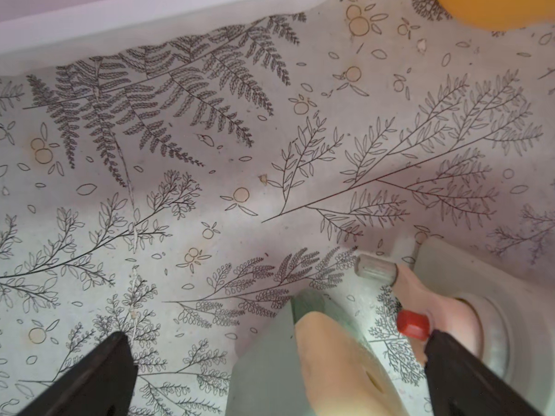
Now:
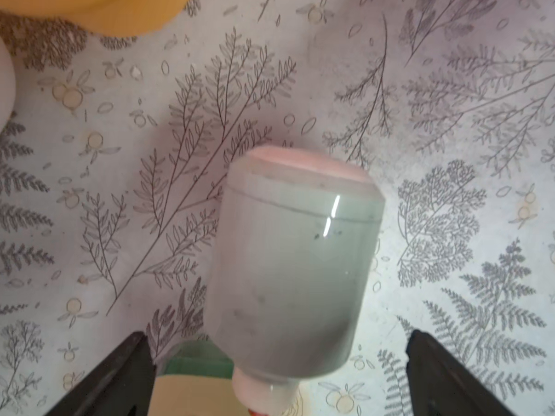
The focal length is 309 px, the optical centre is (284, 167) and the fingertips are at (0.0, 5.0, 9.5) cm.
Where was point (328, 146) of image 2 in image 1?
[522, 216]
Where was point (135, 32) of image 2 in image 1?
[453, 15]
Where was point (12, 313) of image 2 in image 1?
[186, 163]
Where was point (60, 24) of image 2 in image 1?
out of view
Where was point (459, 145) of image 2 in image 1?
out of view
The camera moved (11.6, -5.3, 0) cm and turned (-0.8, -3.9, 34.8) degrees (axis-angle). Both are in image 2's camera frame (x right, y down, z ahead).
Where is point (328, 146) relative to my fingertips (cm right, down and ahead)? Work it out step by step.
In image 1: (522, 216)
Lens distortion: small
Without the rotation = (522, 216) rotated by (0.8, 3.9, -34.8) degrees = (540, 55)
Disparity in x = 540 - 328 = 212 px
Pixels from centre = 540 - 284 = 256 px
Depth = (focal length * move right - pixels from centre * move ahead) / disparity = (309 * 11.6 - 256 * 0) / 212 = (3584.4 - 0) / 212 = 3584.4 / 212 = 16.9 cm
Right of the camera = (x - centre x) * depth / focal length = (328 - 284) * 16.9 / 309 = 2.4 cm
Down from the camera = (y - centre y) * depth / focal length = (146 - 167) * 16.9 / 309 = -1.1 cm
From the fingertips = (right, down, depth) - fingertips = (2.4, -1.1, 16.9) - (0.0, 5.0, 9.5) = (2.4, -6.1, 7.4) cm
If I closed now, would that point be between the fingertips? no
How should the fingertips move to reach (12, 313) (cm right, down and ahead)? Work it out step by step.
In image 1: (186, 163)
Lens distortion: small
Without the rotation = (186, 163) rotated by (0.8, 3.9, -34.8) degrees = (221, 209)
Disparity in x = 221 - 12 = 209 px
Pixels from centre = 221 - 284 = -63 px
Depth = (focal length * move right - pixels from centre * move ahead) / disparity = (309 * 11.6 - (-63) * 0) / 209 = (3584.4 - 0) / 209 = 3584.4 / 209 = 17.2 cm
Right of the camera ~ -15.2 cm
Down from the camera ~ 7.6 cm
From the fingertips = (right, down, depth) - fingertips = (-15.2, 7.6, 17.2) - (0.0, 5.0, 9.5) = (-15.2, 2.6, 7.7) cm
If I closed now, would that point be between the fingertips? no
